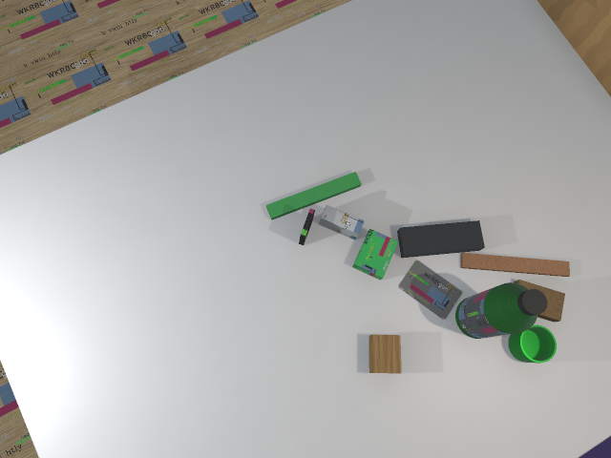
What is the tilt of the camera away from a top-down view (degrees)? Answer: 16
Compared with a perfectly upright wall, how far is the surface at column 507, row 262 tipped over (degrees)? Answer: 90
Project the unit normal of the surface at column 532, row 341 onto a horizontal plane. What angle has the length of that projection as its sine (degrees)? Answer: 0
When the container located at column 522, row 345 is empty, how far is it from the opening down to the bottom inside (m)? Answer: 0.036
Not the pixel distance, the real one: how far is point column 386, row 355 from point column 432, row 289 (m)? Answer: 0.132
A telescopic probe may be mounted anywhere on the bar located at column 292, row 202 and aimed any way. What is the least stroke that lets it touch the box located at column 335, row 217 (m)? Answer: 0.018
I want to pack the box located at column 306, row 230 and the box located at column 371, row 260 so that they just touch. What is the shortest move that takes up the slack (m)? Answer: 0.082
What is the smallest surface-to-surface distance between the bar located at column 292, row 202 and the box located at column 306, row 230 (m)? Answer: 0.019
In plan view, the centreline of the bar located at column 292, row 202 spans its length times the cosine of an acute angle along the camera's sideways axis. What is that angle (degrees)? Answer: 22
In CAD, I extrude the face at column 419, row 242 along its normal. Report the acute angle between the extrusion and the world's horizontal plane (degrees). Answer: 90
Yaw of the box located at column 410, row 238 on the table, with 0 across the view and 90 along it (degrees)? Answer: 6
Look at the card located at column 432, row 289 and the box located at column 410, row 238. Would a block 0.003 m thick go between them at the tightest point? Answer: Yes
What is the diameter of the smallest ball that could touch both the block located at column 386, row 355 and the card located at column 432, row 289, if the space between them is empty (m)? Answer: 0.064
